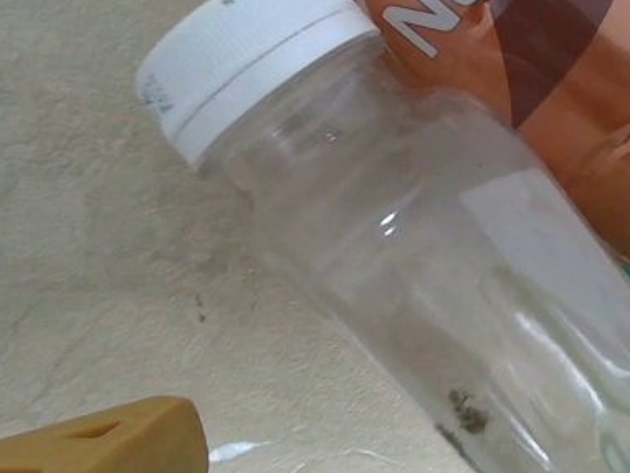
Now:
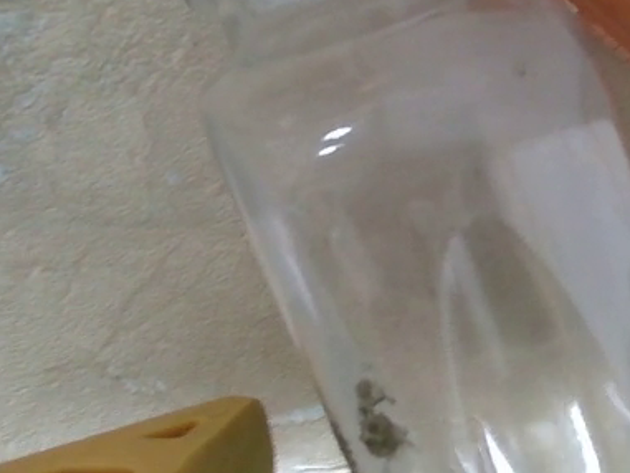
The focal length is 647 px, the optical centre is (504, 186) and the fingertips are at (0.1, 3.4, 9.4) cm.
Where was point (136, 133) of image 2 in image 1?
[77, 209]
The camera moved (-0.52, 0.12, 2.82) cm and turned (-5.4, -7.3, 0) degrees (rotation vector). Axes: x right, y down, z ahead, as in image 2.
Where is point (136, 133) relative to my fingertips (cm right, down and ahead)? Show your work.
Same point in image 1: (77, 209)
Lens distortion: small
Without the rotation = (77, 209) rotated by (5.4, 7.3, 0) degrees = (186, 148)
Shift in x = 186 - 136 = 50 px
Pixels from centre = 186 - 504 = -318 px
Depth = (focal length * move right - pixels from centre * move ahead) / shift = (647 * (-0.52) - (-318) * 2.82) / 50 = (-336.44 - (-896.76)) / 50 = 560.32 / 50 = 11.2 cm
Right of the camera = (x - centre x) * depth / focal length = (136 - 504) * 11.2 / 647 = -6.4 cm
Down from the camera = (y - centre y) * depth / focal length = (133 - 186) * 11.2 / 647 = -0.9 cm
From the fingertips = (right, down, depth) - fingertips = (-6.4, -0.9, 11.2) - (0.1, 3.4, 9.4) = (-6.5, -4.3, 1.8) cm
Between the fingers? no
